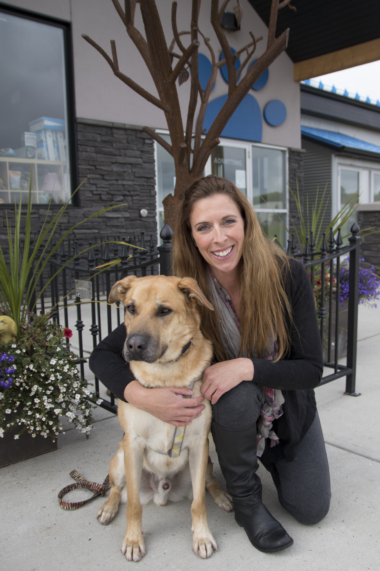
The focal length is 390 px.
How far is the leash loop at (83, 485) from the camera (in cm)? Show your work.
Opposite edges: (60, 491), (105, 491)
Physical span ~ 25.3 cm
Span in pixels = 105 - 60 = 45 px
Depth = focal length * physical span / span in pixels = 390 * 25.3 / 45 = 219.3 cm
